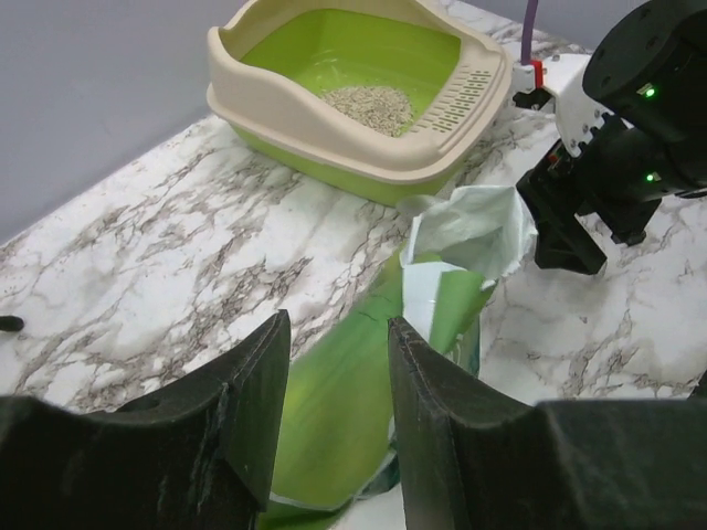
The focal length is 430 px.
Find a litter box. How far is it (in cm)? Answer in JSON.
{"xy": [285, 52], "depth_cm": 66.8}
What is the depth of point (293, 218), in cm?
54.9
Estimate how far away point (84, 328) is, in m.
0.493
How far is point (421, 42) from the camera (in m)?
0.630
